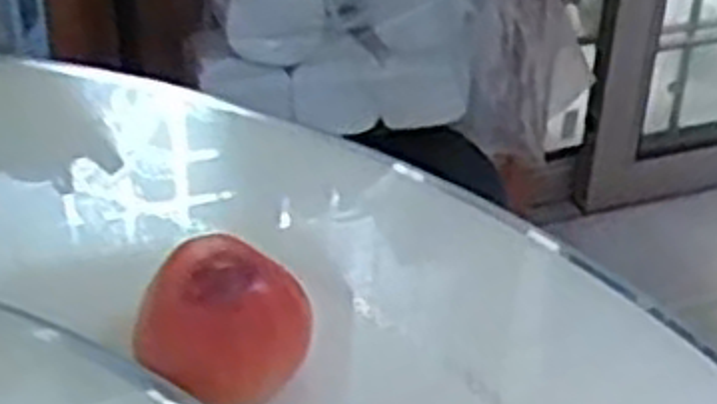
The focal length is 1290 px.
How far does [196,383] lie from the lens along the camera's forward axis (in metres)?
0.57

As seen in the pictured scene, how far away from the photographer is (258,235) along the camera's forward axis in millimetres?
1680

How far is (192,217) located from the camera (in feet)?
5.32

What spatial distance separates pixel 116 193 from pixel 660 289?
99.5 cm

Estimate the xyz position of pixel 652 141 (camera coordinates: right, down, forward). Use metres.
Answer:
(0.467, -0.097, 2.024)

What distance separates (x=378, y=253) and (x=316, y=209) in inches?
4.86

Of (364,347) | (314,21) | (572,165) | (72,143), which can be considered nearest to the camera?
(314,21)

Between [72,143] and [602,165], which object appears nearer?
[72,143]

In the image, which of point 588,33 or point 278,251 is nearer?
point 278,251

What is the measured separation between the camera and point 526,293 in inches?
73.24

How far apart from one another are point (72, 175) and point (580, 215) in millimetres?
857

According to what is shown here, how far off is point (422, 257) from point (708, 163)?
0.59m

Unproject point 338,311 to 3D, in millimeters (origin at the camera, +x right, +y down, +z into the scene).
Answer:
(-27, 149, 1773)

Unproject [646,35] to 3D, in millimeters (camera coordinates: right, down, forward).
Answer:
(448, -260, 1986)

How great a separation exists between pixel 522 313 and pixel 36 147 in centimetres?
73.3

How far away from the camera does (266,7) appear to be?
1289 mm

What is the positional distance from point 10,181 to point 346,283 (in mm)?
480

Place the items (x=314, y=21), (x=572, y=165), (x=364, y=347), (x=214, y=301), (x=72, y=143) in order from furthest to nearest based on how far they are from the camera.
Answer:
(x=572, y=165)
(x=364, y=347)
(x=72, y=143)
(x=314, y=21)
(x=214, y=301)

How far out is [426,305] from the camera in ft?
5.98

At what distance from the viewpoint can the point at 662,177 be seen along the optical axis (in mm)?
2072

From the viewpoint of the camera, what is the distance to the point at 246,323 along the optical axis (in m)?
0.57

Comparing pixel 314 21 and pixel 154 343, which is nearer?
pixel 154 343

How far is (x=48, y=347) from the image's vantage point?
22.28 inches
